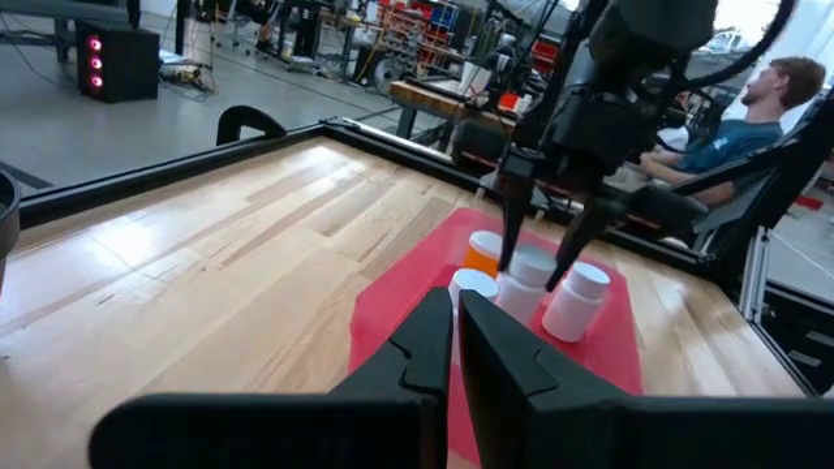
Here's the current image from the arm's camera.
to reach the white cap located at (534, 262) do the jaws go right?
Yes

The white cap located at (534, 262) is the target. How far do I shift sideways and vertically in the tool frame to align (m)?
0.08 right, 0.07 down

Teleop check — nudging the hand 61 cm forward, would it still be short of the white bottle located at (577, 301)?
No

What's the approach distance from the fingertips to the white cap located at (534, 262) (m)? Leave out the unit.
0.21

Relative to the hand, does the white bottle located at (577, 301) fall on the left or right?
right

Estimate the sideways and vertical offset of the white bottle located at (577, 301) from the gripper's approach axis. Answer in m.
0.13 right, 0.13 down

